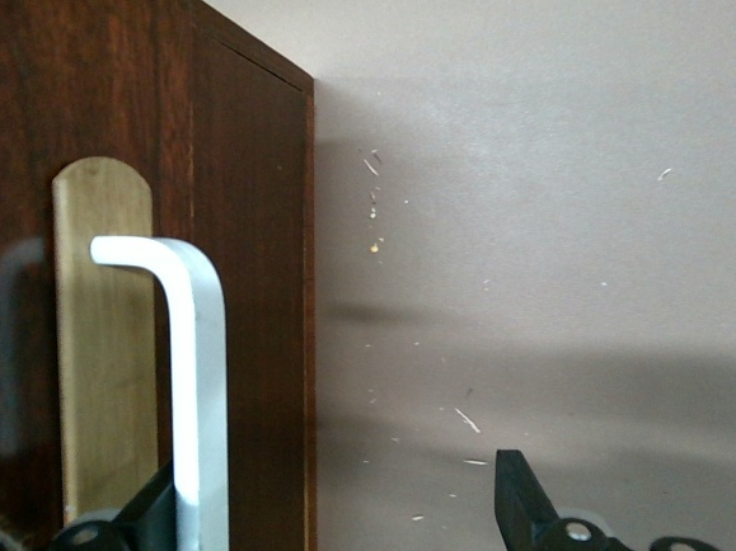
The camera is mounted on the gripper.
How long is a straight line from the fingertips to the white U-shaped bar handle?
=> 8.6 cm
